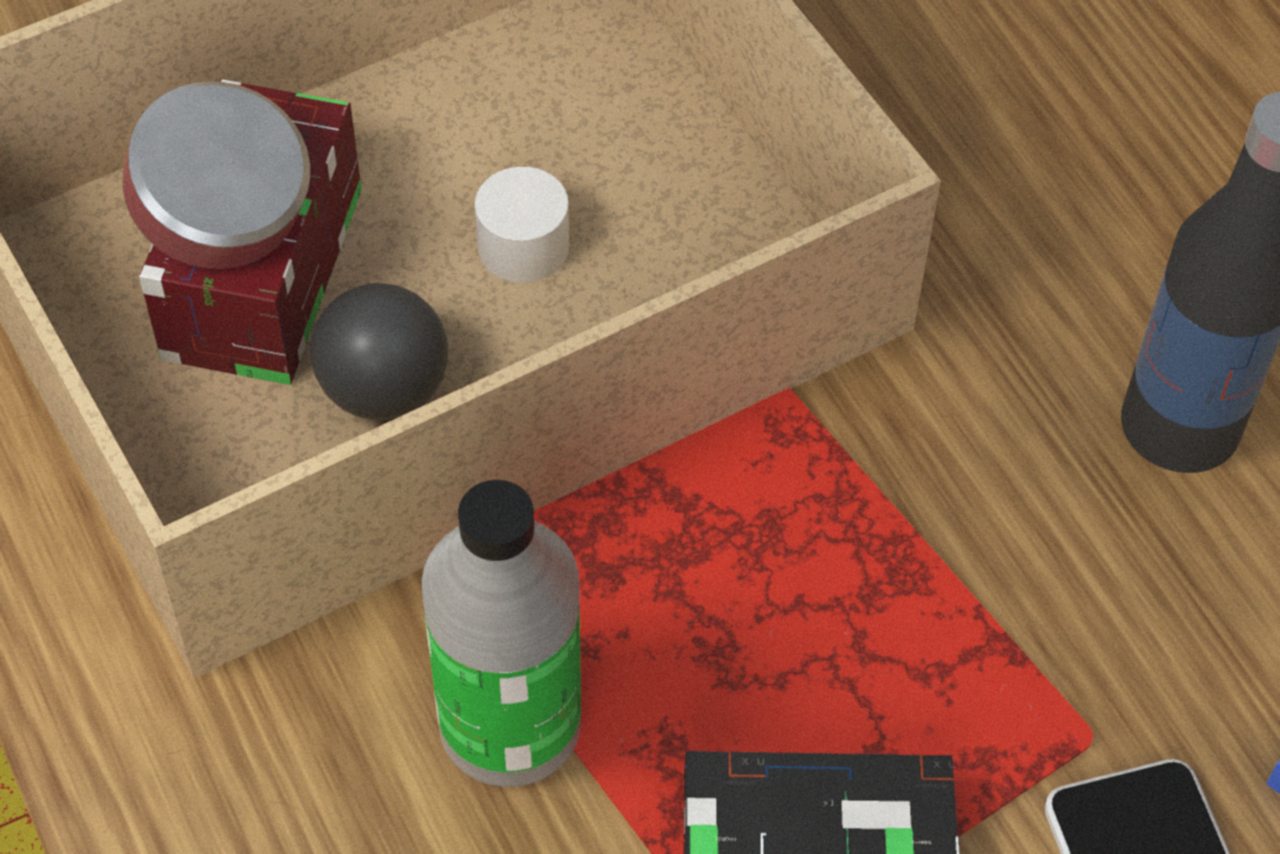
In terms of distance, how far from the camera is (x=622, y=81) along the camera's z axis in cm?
134.1

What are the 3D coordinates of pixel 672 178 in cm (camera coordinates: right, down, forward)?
(1.7, -13.1, 130.5)

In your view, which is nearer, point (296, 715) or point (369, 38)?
point (296, 715)

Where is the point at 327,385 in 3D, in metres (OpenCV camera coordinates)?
(-0.150, -0.020, 1.184)

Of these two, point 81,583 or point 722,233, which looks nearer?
point 81,583

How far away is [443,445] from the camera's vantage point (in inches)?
43.40

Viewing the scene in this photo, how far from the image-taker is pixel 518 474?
1157 millimetres

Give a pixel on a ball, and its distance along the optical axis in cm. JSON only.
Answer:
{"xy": [379, 351], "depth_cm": 116.8}

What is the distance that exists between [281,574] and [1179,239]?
431 mm

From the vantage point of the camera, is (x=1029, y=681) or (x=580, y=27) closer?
(x=1029, y=681)

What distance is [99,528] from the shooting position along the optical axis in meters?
1.19

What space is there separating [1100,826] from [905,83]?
0.45m

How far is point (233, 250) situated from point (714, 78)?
1.012ft

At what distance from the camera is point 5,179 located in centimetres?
126.3

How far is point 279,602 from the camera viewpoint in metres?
1.13

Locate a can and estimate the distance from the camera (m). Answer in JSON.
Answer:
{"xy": [215, 175], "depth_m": 1.153}

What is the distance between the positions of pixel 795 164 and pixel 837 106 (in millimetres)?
81

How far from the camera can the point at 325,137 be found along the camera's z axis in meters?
1.23

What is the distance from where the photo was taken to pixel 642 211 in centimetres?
129.2
